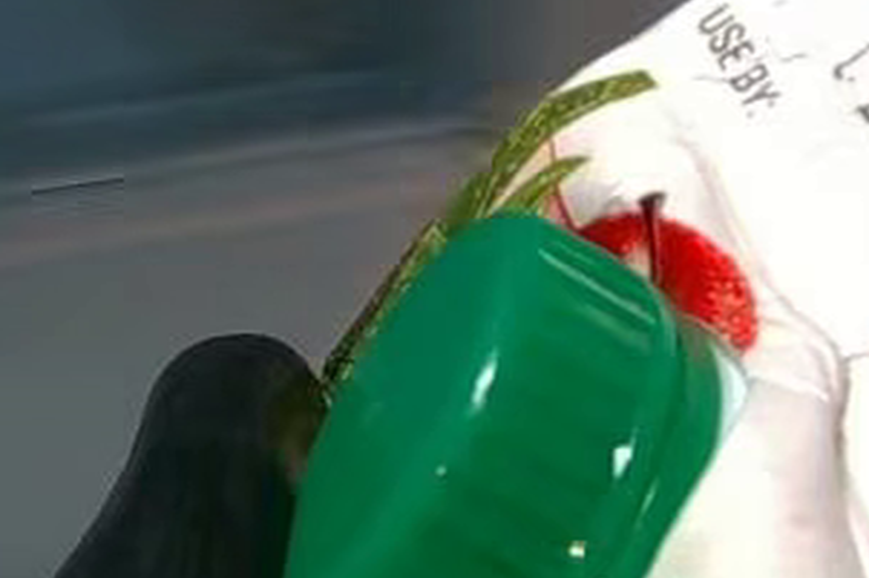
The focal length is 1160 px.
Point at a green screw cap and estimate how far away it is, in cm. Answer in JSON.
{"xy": [522, 427], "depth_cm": 5.9}
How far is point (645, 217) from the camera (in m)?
0.07
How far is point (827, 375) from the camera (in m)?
0.07
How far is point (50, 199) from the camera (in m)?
0.39
